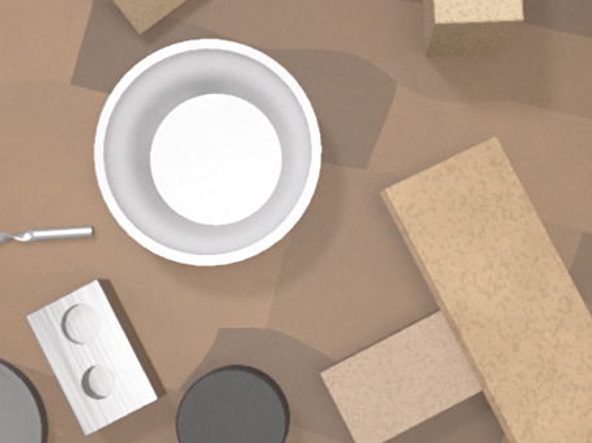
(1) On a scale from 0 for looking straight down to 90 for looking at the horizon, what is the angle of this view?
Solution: around 4 deg
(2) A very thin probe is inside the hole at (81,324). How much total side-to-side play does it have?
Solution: around 0.02 metres
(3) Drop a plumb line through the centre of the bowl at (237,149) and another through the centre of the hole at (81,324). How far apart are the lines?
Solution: around 0.10 metres
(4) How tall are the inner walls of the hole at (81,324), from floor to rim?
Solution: around 0.01 metres
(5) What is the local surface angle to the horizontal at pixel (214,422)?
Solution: around 0 deg
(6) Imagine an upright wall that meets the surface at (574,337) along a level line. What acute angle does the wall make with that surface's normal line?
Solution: around 27 deg
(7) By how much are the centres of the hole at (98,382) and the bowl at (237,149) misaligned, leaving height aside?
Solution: around 0.12 metres
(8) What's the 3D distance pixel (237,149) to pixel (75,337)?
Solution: around 0.12 metres
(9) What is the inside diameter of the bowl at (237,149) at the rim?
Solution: around 0.10 metres
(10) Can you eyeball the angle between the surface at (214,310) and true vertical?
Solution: around 90 deg
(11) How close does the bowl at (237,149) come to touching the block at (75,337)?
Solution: around 0.03 metres
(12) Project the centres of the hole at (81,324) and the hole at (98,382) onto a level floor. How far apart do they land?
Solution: around 0.03 metres
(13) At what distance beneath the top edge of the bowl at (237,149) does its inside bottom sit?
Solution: around 0.03 metres
